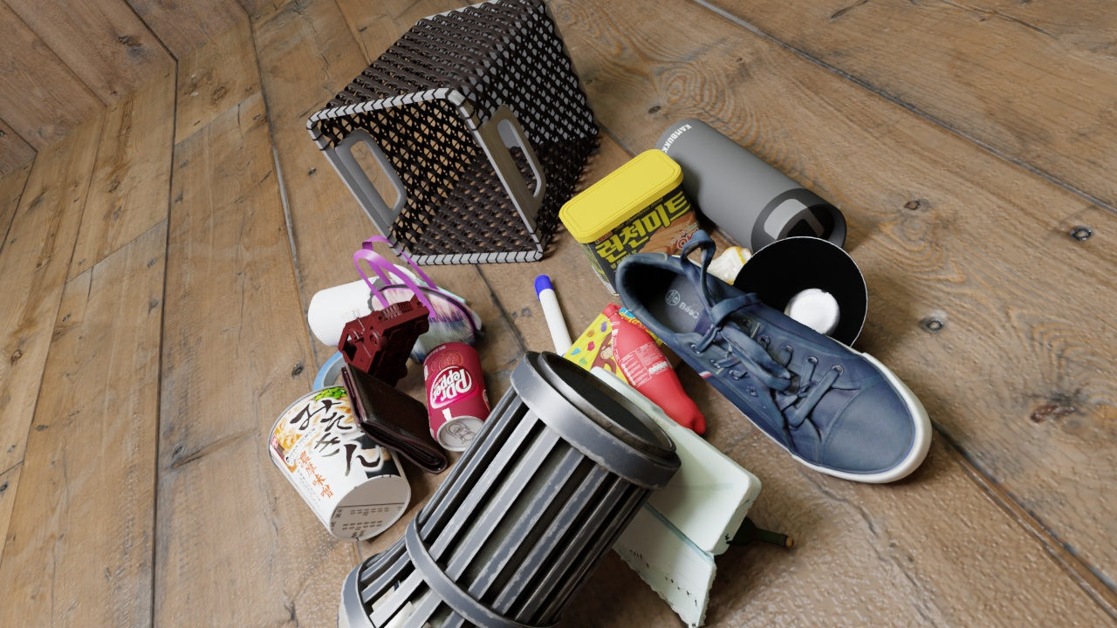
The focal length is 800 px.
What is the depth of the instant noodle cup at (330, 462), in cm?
81.8
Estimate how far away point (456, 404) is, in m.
0.819
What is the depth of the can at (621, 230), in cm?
87.6
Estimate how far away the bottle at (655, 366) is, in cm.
72.6
